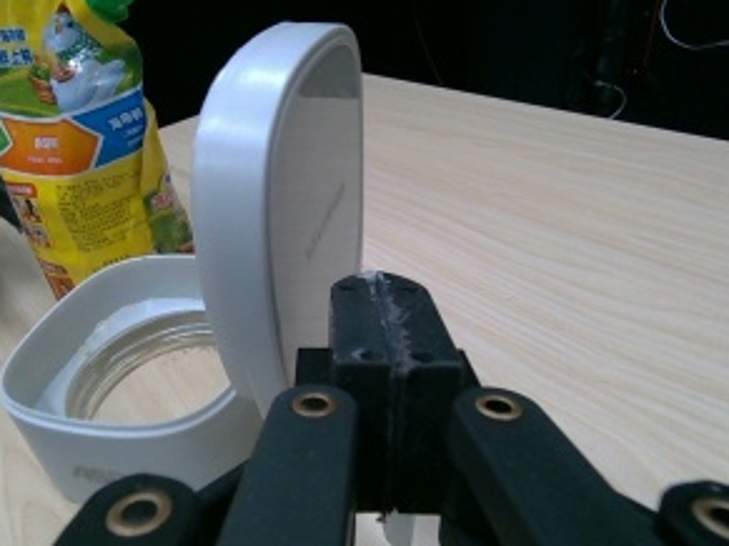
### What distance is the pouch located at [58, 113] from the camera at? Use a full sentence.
The pouch located at [58, 113] appears at a camera distance of 24.8cm.

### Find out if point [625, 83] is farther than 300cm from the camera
no

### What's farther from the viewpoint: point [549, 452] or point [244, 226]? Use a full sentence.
Comparing point [549, 452] with point [244, 226], the object at greater depth is point [244, 226].

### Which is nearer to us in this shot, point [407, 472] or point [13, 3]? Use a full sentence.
In this photo, of point [407, 472] and point [13, 3], the one closer to the camera is point [407, 472].

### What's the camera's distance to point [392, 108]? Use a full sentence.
From the lens, point [392, 108] is about 59.4cm away.

